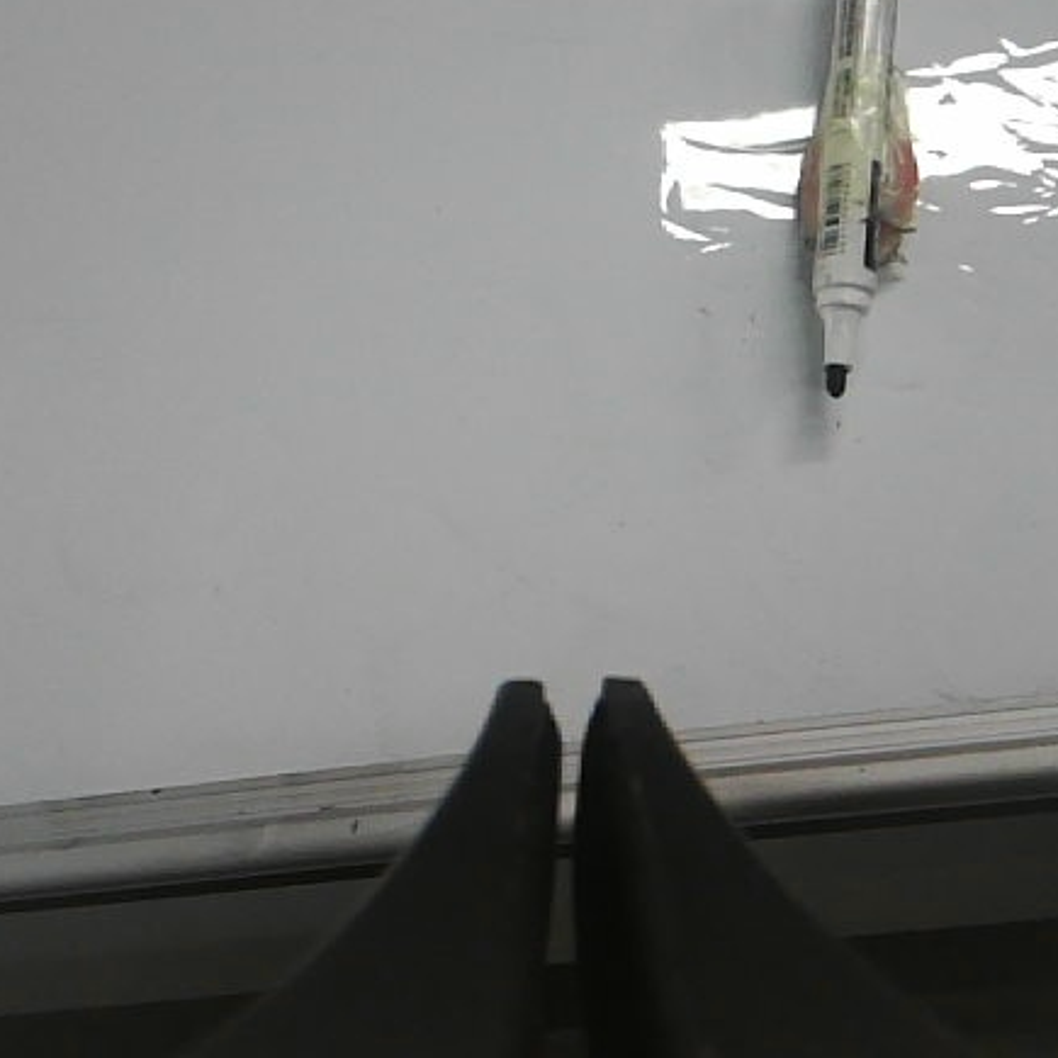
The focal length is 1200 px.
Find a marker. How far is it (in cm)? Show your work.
Position in the image: (852, 147)
Edges: (816, 141), (889, 144)
Size in the image = √((889 − 816)² + (144 − 141)²) = 73 px
Actual size ≈ 1.8 cm
Depth = focal length × actual size ÷ size in the image = 1200 × 1.8 ÷ 73 = 29.6 cm
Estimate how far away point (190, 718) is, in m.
0.293
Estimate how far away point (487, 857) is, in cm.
8.0
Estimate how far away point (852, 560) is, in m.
0.289
